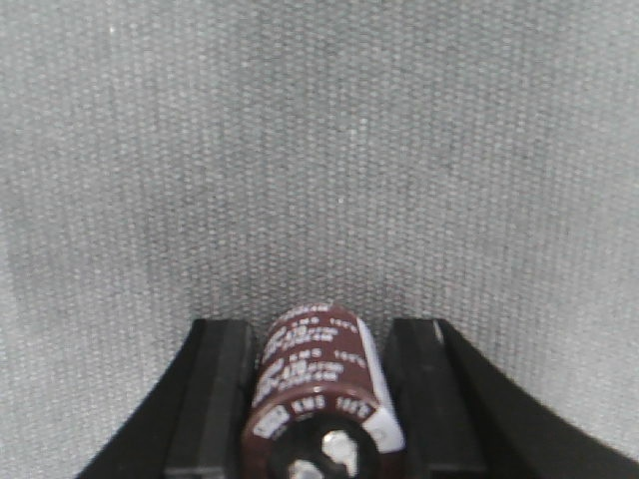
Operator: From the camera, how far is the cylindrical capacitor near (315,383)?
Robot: The depth is 8.1 cm.
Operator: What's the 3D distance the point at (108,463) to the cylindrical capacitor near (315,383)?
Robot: 3.2 cm or so.
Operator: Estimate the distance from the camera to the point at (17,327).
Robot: About 12.3 cm from the camera.
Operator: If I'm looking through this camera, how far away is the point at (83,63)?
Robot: Roughly 10.8 cm.
